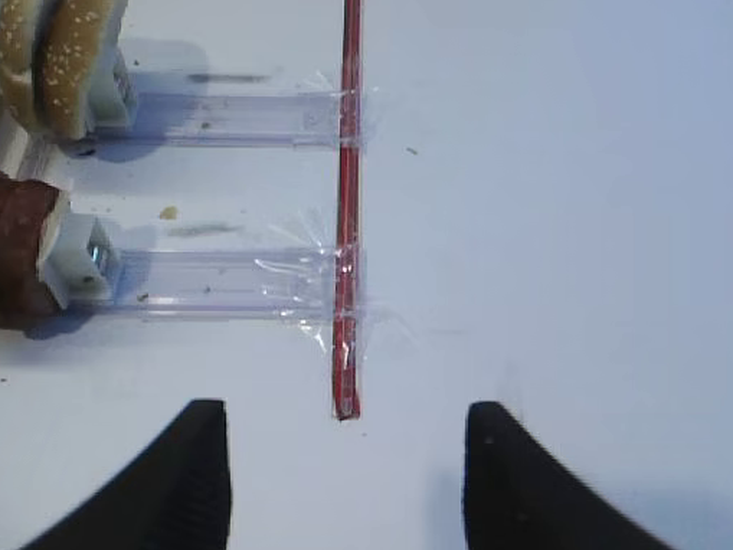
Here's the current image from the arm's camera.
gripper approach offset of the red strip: 25.3 cm
